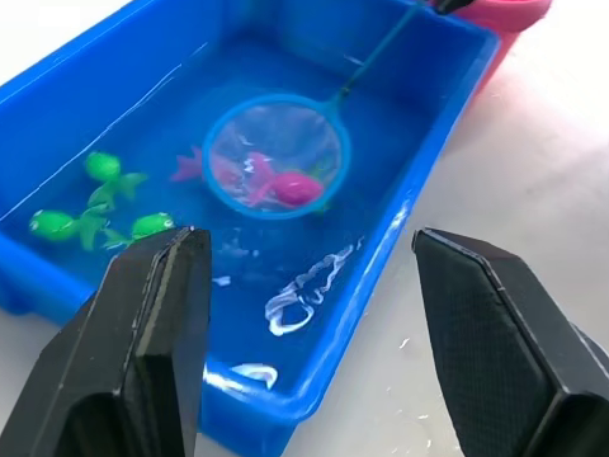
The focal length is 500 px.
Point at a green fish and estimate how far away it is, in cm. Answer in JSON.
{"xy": [103, 168], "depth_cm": 25.2}
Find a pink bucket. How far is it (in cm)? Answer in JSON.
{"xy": [527, 3], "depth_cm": 27.9}
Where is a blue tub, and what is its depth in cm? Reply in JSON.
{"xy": [273, 264], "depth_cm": 24.7}
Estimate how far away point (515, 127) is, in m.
0.393
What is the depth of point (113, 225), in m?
0.245
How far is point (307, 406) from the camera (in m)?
0.161
